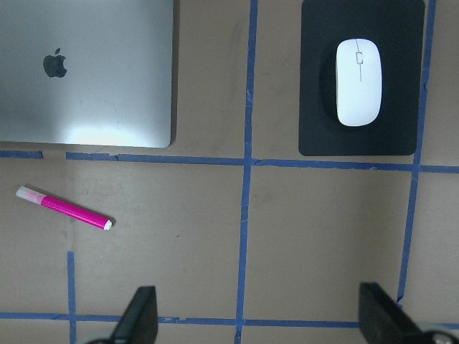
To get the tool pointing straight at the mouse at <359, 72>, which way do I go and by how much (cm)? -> right 15.2 / up 15.6
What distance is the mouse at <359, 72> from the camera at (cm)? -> 42.8
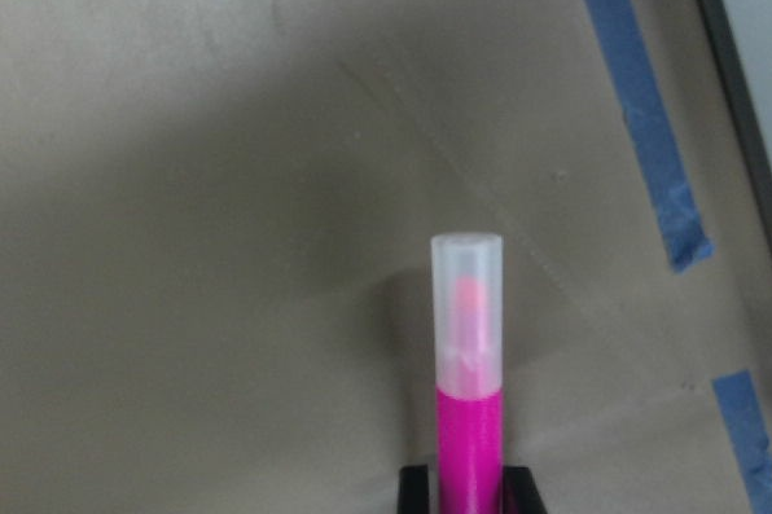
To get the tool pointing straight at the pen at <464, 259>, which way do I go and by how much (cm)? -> left 0.2 / up 6.6
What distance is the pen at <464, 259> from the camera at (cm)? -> 14.0
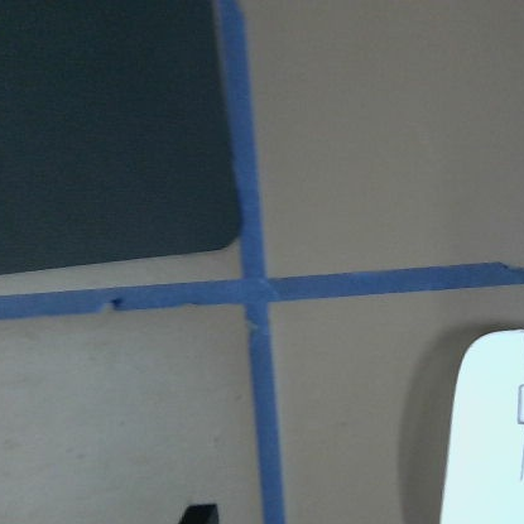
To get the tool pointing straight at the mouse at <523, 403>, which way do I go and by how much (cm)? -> right 5.7 / up 0.9
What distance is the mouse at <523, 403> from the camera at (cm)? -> 23.4
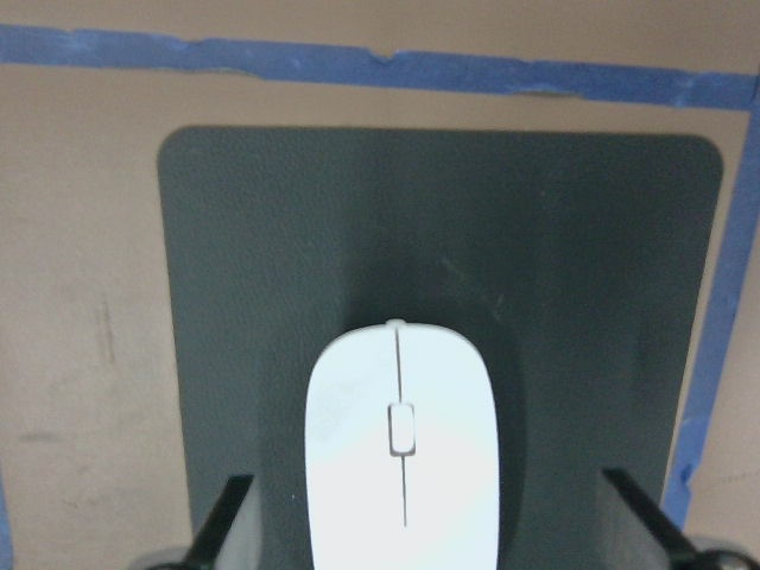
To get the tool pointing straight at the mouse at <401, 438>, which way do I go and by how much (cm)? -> left 0.6 / up 1.4
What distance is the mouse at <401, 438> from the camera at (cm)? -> 15.9
